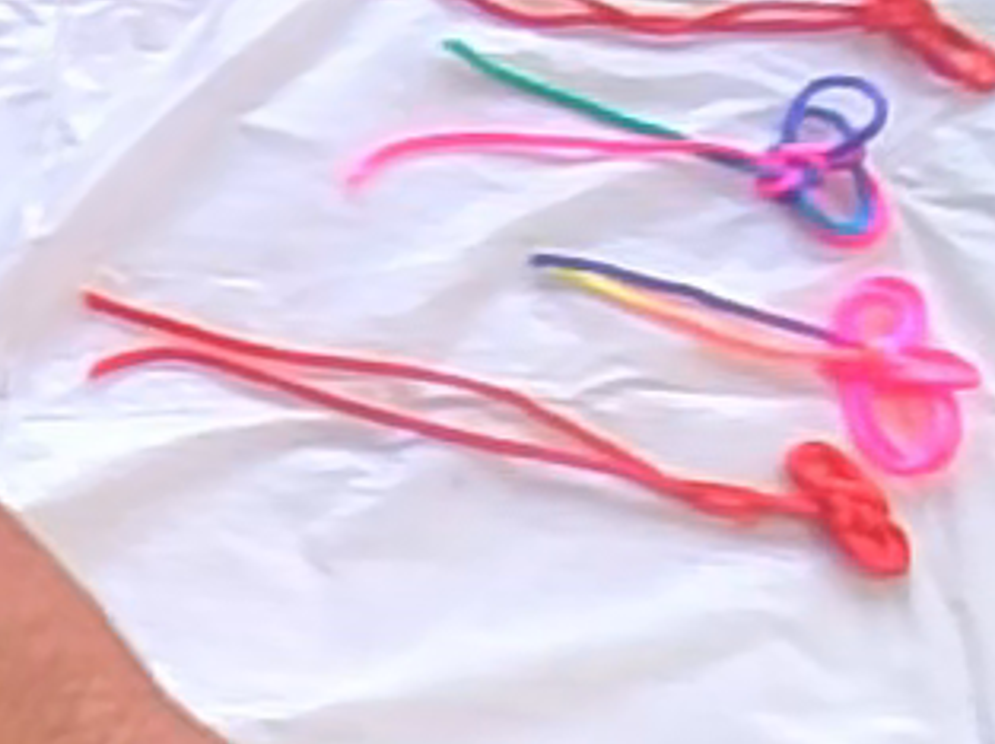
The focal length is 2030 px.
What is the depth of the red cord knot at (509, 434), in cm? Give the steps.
Opposite edges: (89, 311), (903, 524)
True size ≈ 15.1 cm
Size in the image = sqrt((903 - 89)^2 + (524 - 311)^2) = 841 px
Depth = focal length * true size / size in the image = 2030 * 15.1 / 841 = 36.4 cm
